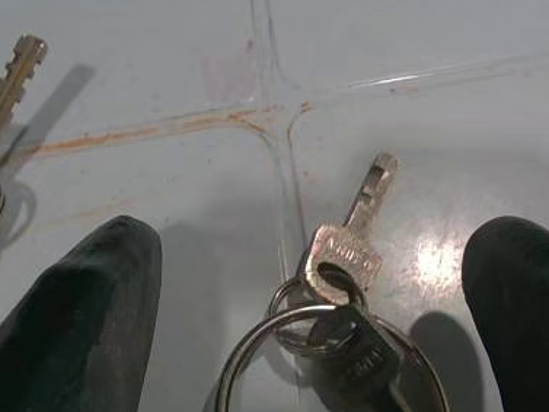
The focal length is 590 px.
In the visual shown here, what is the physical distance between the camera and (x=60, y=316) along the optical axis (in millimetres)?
68

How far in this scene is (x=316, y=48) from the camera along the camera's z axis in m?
0.15

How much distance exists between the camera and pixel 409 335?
11.0 cm

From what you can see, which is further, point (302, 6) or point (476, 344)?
point (302, 6)

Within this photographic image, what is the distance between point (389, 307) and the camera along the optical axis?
114mm

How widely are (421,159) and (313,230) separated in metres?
0.03

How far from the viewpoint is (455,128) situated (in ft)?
0.45

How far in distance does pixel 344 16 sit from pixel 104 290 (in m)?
0.11

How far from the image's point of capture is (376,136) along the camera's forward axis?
13.6cm

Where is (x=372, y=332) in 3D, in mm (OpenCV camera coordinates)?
(16, 21, 99)

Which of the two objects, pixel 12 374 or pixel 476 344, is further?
pixel 476 344

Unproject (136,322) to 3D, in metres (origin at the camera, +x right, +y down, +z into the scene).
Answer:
(-0.020, 0.017, 0.085)

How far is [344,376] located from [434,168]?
0.178 ft

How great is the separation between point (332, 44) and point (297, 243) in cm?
5.8

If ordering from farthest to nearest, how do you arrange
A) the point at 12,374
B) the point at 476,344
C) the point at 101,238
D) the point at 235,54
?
the point at 235,54
the point at 476,344
the point at 101,238
the point at 12,374

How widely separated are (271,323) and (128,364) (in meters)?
0.03

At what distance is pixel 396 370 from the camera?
0.10m

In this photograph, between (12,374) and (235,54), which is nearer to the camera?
(12,374)

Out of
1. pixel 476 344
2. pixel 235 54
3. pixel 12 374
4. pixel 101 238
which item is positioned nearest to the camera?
pixel 12 374

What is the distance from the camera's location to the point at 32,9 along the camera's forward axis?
15.8 centimetres

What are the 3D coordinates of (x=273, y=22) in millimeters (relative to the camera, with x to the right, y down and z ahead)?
(0, -48, 154)

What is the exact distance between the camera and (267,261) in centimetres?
11.9
